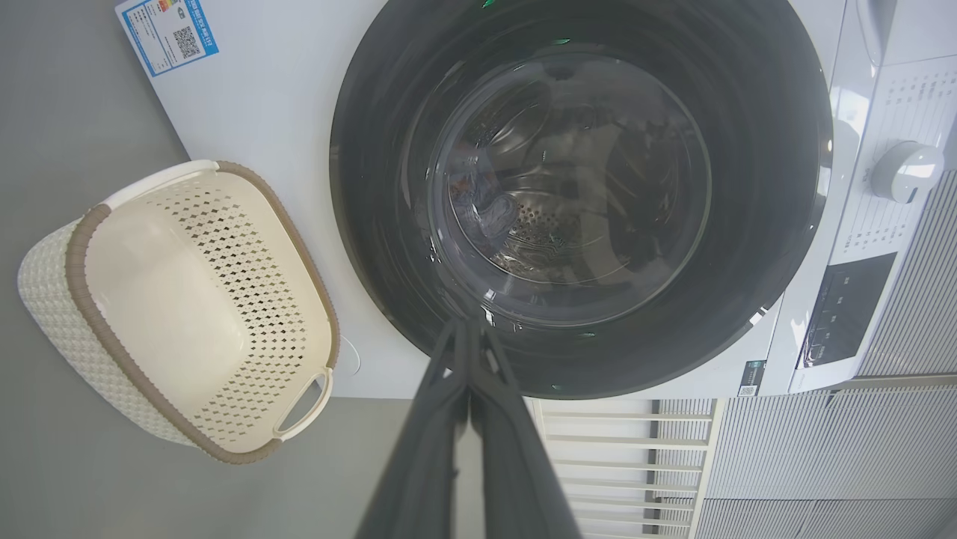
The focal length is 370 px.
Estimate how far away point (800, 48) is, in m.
0.26
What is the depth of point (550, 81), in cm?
34.1
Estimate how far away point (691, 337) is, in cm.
38.5
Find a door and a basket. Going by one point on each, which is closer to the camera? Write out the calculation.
Door: at (374, 187), depth ≈ 36.9 cm
Basket: at (187, 314), depth ≈ 44.2 cm
Compare the depths: 36.9 < 44.2
Closer to the camera: door
